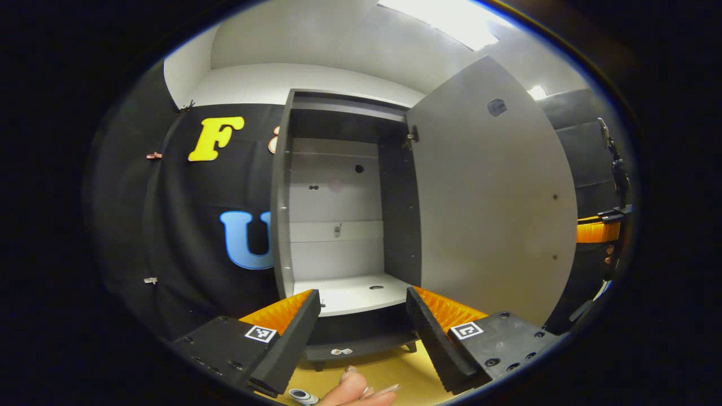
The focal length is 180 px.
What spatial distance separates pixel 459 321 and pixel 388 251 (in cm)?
60.8

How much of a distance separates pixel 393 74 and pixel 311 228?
1.80m

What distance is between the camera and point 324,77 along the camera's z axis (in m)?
1.13

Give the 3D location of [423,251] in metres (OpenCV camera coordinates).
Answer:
(0.178, 0.148, 0.460)

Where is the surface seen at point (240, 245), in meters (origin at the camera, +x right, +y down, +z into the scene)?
(-0.543, 0.210, 0.678)

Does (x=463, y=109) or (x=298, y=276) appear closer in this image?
(x=463, y=109)

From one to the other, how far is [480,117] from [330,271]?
0.70m

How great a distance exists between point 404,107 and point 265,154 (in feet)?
2.32

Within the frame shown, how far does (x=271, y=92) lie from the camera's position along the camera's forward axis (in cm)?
90.2

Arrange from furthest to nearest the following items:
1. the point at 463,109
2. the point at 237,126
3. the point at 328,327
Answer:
1. the point at 237,126
2. the point at 328,327
3. the point at 463,109

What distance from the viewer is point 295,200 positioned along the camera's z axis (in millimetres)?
623

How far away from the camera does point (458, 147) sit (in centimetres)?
33.4

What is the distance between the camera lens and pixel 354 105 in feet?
1.47

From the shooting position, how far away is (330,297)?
0.44m

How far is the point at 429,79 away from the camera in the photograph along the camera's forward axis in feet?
4.47

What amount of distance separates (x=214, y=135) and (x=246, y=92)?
46.1cm

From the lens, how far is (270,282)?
0.70 meters

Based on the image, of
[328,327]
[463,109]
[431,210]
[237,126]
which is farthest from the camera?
[237,126]

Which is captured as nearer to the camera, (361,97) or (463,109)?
(463,109)

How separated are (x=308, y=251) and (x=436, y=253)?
0.43 metres

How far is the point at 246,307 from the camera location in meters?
0.62

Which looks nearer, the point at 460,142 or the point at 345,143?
the point at 460,142

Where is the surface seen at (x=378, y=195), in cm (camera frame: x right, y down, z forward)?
(8.2, -4.2, 73.8)
